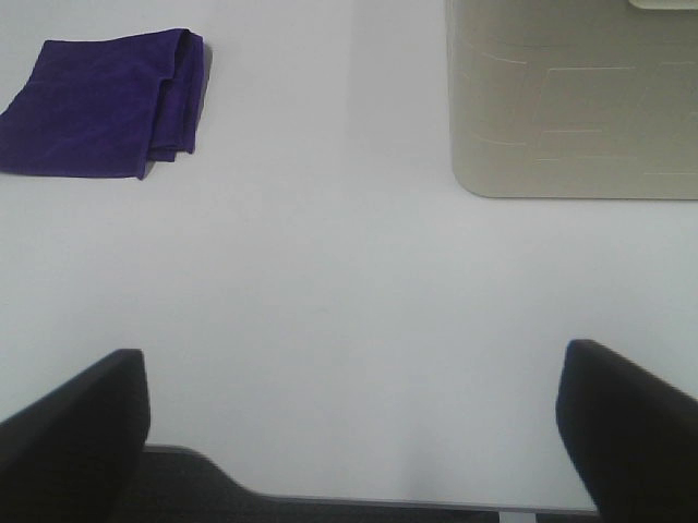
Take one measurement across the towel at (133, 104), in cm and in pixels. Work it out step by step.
Physical size ≈ 17.6 cm
Edges: (10, 104), (202, 104)
Apparent size = 202 − 10 = 192 px
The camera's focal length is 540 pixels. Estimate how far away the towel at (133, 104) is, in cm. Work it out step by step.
Distance from the camera = focal length × physical size ÷ apparent size = 540 × 17.6 ÷ 192 = 49.5 cm
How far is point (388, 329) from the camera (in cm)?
38.0
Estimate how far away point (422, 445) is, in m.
0.337
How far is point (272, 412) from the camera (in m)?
0.353
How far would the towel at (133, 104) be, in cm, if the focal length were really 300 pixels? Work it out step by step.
Distance from the camera = focal length × physical size ÷ apparent size = 300 × 17.6 ÷ 192 = 27.5 cm
